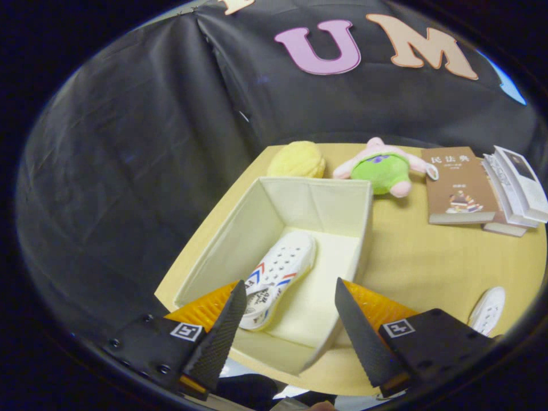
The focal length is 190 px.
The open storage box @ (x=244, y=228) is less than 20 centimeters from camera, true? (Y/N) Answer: N
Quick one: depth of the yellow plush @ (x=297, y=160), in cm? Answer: 49.8 centimeters
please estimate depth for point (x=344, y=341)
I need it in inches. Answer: 8.5 inches
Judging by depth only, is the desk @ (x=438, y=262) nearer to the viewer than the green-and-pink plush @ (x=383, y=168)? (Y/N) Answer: Y
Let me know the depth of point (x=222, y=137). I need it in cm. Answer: 82.5 centimeters
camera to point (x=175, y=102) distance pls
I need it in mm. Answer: 599 millimeters
